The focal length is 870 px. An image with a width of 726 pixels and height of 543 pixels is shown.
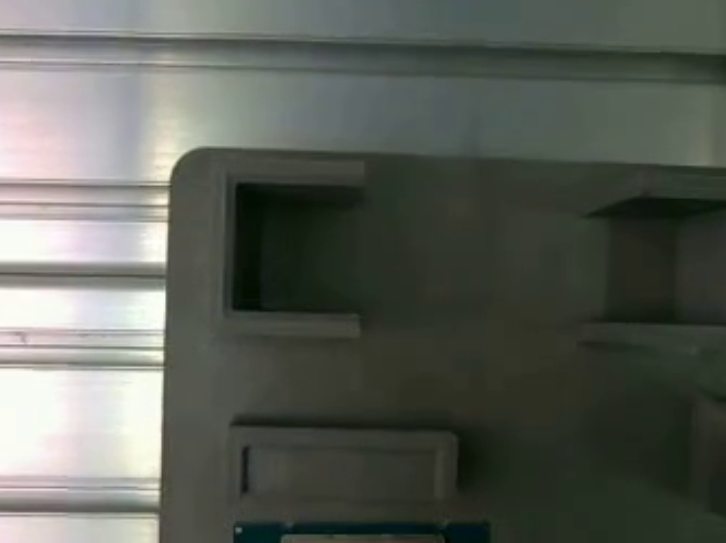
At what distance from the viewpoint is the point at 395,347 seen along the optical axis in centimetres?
22.8

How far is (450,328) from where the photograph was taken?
229mm

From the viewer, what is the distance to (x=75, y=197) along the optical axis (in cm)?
23.0

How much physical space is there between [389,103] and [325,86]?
0.70 inches

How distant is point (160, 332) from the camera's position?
0.755 feet

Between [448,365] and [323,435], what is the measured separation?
0.038 meters

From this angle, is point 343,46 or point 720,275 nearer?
point 720,275

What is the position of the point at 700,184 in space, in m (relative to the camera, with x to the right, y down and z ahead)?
(0.076, -0.020, 0.200)

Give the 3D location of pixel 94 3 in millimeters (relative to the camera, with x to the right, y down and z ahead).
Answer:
(-72, -72, 231)

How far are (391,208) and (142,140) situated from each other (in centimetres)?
6.9

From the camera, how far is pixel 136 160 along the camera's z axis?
23.0 centimetres

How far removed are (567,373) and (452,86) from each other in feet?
0.274

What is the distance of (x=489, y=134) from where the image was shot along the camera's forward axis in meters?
0.238

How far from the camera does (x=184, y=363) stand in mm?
224

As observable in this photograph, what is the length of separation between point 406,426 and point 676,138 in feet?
0.355

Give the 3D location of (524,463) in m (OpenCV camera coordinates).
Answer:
(0.043, 0.051, 0.230)

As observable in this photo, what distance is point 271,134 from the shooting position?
234mm

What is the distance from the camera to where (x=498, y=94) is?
0.785 feet

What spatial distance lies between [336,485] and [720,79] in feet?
0.503
